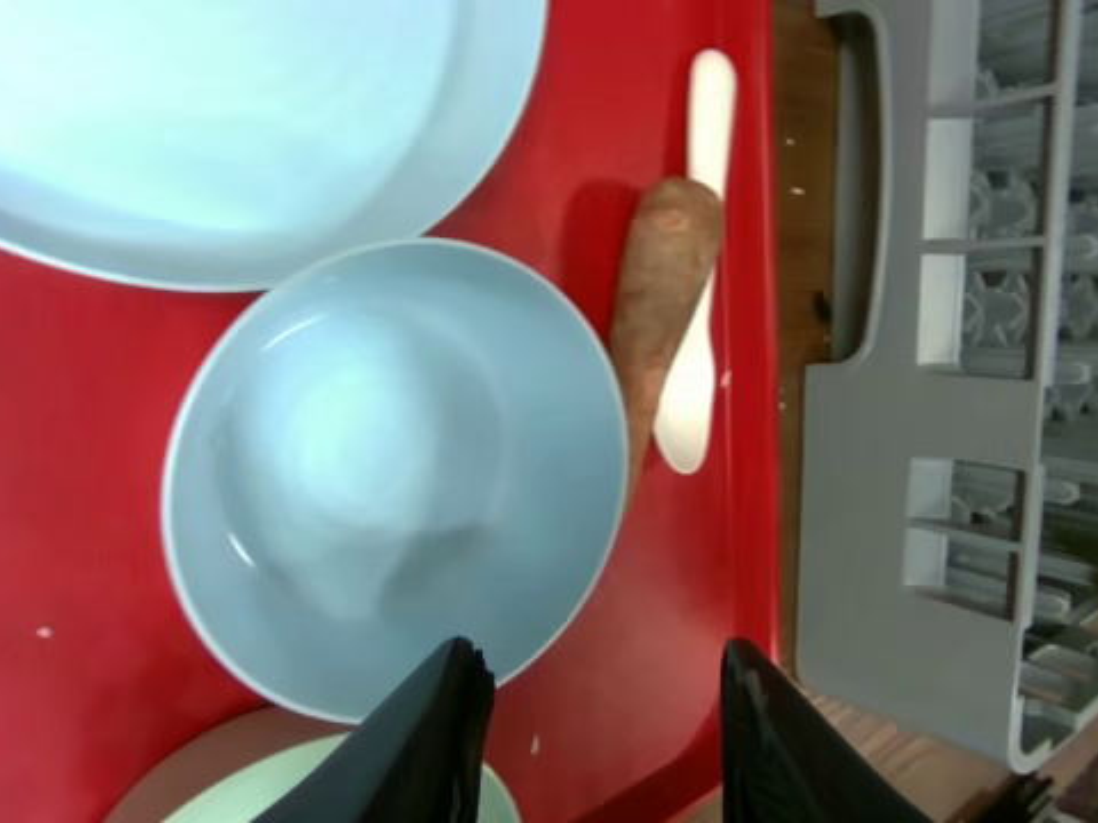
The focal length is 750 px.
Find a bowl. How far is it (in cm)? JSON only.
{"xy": [392, 481], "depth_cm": 22.3}
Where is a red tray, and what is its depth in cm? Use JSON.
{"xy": [37, 362], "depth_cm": 16.9}
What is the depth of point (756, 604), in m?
0.325
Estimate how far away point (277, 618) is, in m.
0.194
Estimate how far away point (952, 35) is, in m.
0.282
